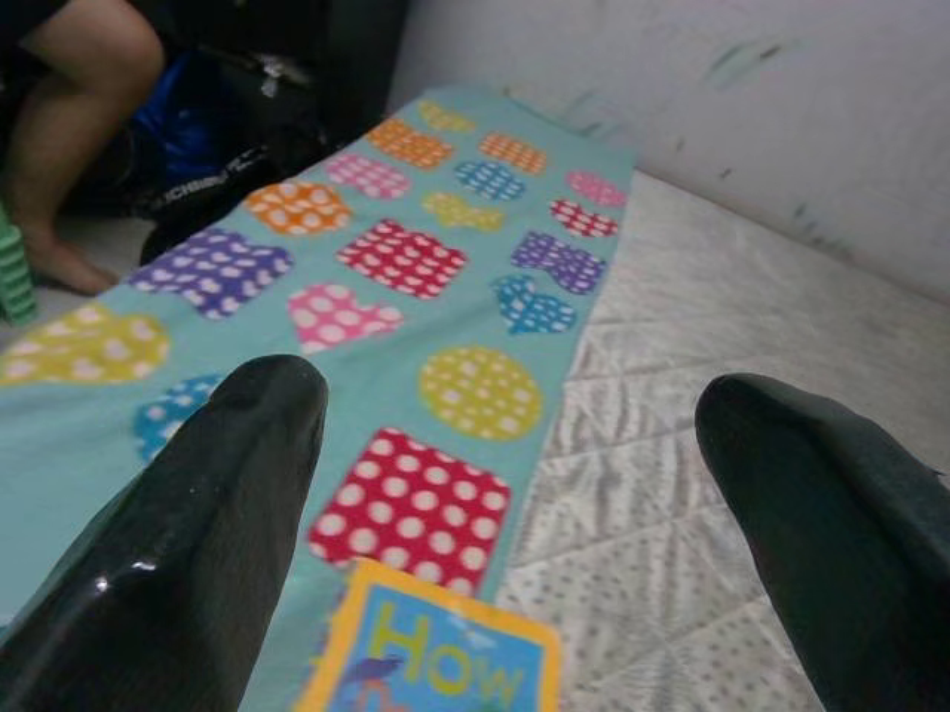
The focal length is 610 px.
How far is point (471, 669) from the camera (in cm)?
41.8
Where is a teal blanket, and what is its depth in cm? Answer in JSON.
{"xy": [431, 263], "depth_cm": 80.0}
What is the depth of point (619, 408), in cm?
70.4
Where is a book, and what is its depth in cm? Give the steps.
Position in the image: (413, 645)
Edges: (328, 635), (555, 635)
Span in pixels = 555 − 328 = 227 px
Physical span ≈ 16.9 cm
Distance = focal length × physical span ÷ span in pixels = 610 × 16.9 ÷ 227 = 45.4 cm
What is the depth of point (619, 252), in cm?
102.4
